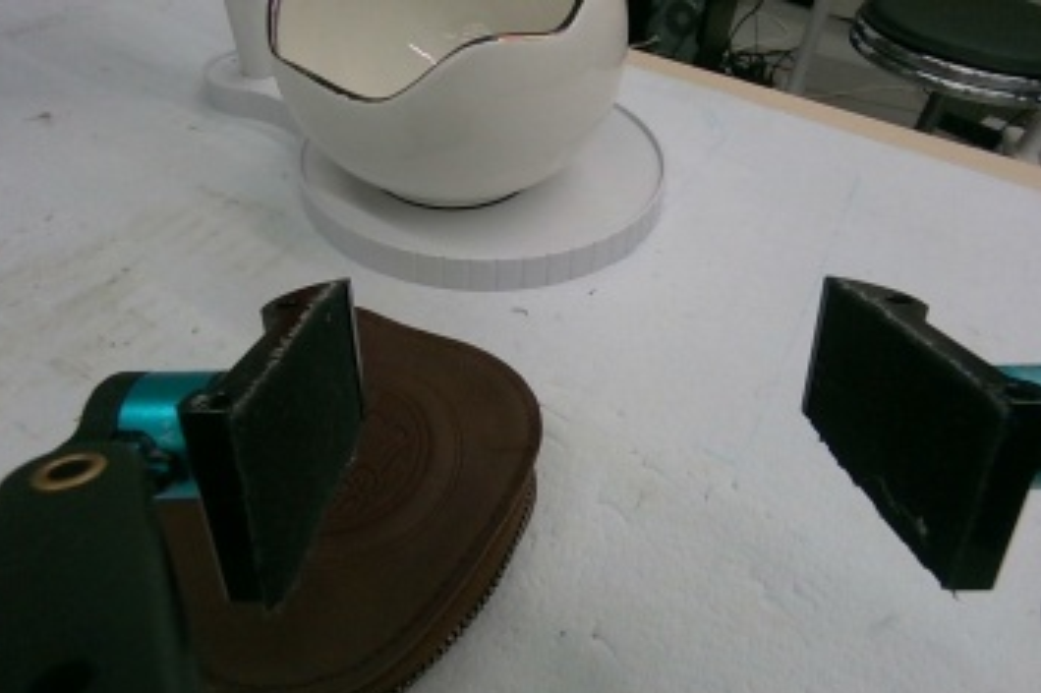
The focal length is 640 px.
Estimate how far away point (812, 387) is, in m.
0.112
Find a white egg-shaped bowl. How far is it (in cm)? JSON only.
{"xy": [449, 95], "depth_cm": 19.7}
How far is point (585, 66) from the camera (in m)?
0.211
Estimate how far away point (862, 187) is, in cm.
31.6
